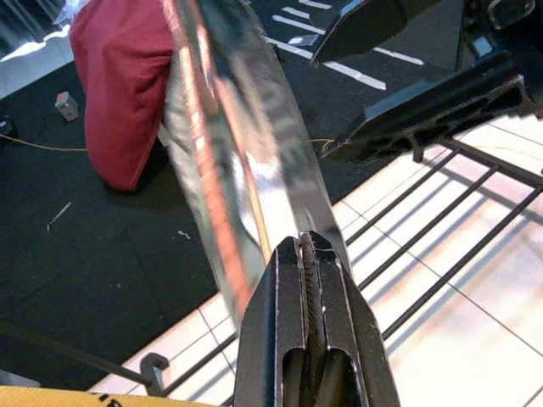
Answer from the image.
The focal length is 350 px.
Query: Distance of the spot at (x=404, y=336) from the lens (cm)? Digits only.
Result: 80.4
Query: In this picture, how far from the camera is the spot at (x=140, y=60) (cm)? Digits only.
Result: 110.5
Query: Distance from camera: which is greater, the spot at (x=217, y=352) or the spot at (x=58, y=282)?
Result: spot at (x=58, y=282)
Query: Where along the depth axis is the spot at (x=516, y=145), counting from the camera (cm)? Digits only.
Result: 102.6
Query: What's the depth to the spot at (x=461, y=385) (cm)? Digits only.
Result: 72.0
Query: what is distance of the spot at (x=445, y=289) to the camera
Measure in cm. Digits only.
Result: 83.9
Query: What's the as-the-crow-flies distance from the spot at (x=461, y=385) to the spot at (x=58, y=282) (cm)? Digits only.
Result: 115.6
